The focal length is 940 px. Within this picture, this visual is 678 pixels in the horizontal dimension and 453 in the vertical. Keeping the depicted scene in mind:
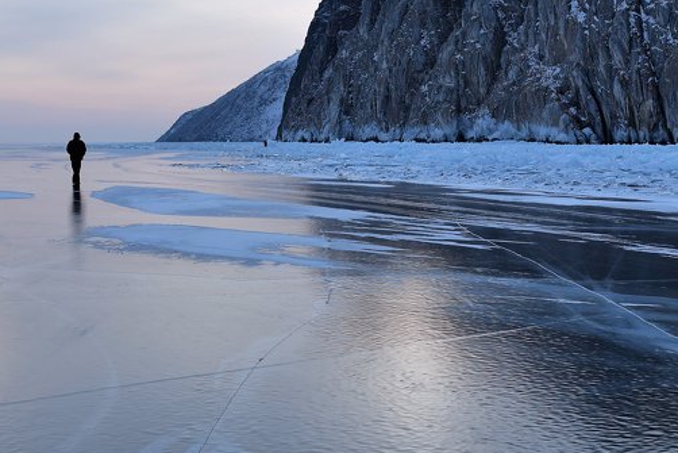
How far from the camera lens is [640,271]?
11258 millimetres

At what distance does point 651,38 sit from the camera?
76.2 m

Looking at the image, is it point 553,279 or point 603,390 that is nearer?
point 603,390

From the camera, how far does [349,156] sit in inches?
2612

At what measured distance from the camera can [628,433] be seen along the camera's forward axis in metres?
5.04

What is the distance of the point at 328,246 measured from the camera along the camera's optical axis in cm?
1401

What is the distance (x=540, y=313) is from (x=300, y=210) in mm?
12299

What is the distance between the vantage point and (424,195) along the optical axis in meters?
26.4

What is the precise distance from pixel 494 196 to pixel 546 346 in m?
18.7

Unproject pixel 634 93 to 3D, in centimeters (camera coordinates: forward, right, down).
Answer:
(7718, 2498, -1124)

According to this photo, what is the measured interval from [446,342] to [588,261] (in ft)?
17.7

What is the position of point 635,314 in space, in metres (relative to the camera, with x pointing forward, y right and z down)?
(8.53, 2.78, 0.83)

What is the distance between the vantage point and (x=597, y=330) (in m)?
7.86

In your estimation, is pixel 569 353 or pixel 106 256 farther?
pixel 106 256

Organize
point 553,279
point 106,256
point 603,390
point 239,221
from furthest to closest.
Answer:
1. point 239,221
2. point 106,256
3. point 553,279
4. point 603,390

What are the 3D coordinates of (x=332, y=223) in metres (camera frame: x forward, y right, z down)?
(17.68, -0.07, -0.05)

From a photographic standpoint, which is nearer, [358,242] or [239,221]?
[358,242]

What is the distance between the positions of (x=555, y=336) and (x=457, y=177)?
2886cm

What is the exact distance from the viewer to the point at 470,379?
6328 millimetres

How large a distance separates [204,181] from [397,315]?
1015 inches

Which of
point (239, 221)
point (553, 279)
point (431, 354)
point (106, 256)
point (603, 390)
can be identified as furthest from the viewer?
point (239, 221)

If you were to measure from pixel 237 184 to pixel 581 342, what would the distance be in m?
25.3

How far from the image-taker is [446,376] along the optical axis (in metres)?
6.41
